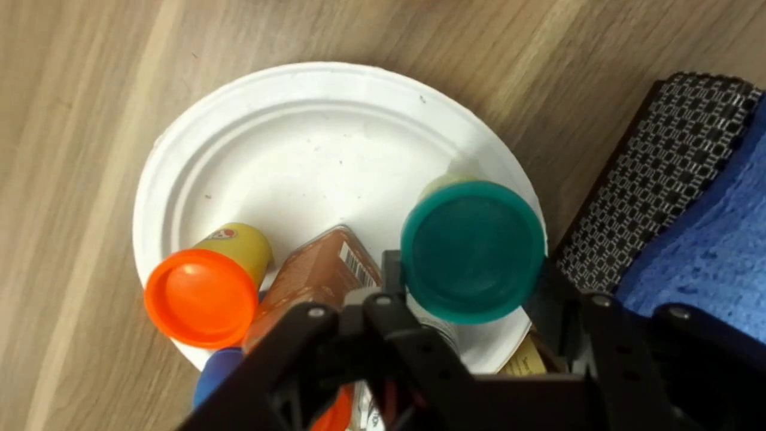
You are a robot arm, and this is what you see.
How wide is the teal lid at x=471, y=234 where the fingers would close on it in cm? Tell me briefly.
About 5.0 cm, judging by the image.

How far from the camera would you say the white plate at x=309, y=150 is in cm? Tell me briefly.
Looks like 22.7 cm.

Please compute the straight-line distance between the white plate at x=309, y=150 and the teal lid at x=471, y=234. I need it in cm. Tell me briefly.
Around 10.8 cm, point to point.

